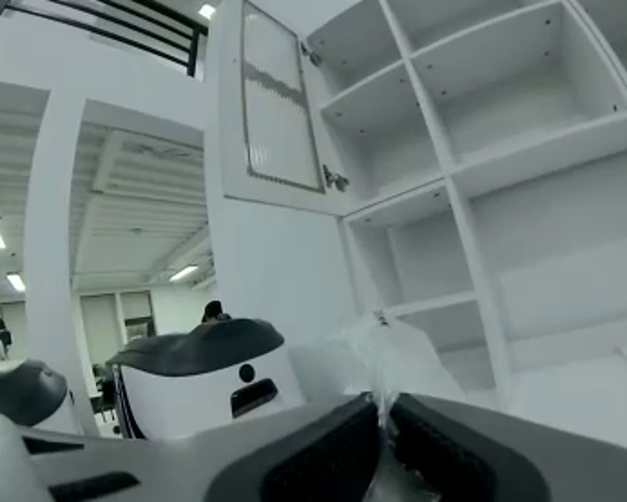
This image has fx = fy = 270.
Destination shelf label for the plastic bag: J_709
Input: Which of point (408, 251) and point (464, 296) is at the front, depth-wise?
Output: point (464, 296)
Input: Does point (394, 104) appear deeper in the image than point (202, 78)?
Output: nope
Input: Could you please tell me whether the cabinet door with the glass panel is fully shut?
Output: No, it's open.
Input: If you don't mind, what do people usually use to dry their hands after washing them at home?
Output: A towel
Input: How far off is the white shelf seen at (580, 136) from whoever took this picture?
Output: about 34.9 centimeters
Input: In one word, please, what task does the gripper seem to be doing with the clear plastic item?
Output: Holding
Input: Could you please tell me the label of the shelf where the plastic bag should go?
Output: The plastic bag should go to the shelf labelled J_709.
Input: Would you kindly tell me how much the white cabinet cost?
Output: I can't tell the cabinet's price from a photo.
